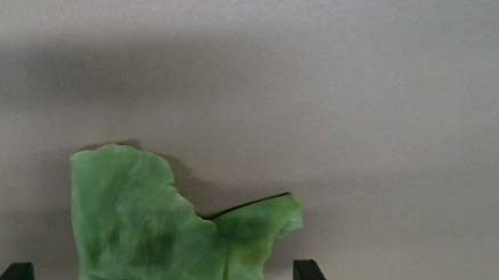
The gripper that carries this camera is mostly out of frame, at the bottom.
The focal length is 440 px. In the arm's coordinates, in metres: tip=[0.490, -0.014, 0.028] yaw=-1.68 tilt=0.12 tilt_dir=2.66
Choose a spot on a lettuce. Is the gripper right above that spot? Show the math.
Lettuce: pixel (158, 271)
Going straight down, the gripper lands at: (171, 228)
Error right in the picture ≈ -0.006 m
Error up in the picture ≈ -0.019 m
Picture right, in the arm's axes = (cos(yaw), sin(yaw)) = (cos(-1.68), sin(-1.68)) = (-0.109, -0.994)
Picture up, in the arm's axes = (-sin(yaw), cos(yaw)) = (0.994, -0.109)
Move = error right * picture right + error up * picture up = -0.006 * (-0.109, -0.994) + (-0.019) * (0.994, -0.109) = (-0.018, 0.008) m
Goal = tip + move = (0.490, -0.014) + (-0.018, 0.008) = (0.472, -0.006) m
Length of the move = sqrt((-0.018)^2 + 0.008^2) = 0.01970 m
Lined up (within 0.02 m)? 0.01970 < 0.02, so yes
